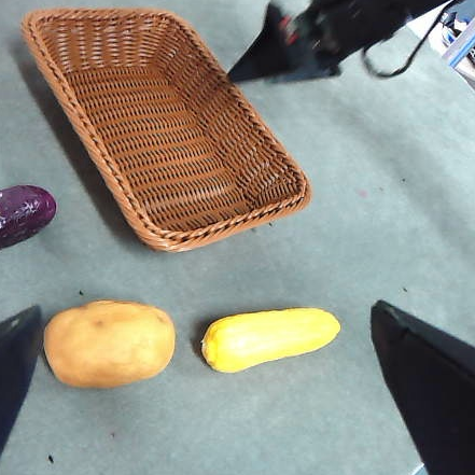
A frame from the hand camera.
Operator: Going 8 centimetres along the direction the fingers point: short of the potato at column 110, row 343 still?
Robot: yes
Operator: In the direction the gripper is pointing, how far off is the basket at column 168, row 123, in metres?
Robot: about 0.441 metres
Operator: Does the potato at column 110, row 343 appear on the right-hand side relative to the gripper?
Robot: no
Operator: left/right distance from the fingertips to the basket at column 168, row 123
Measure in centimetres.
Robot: 4.5 centimetres to the left
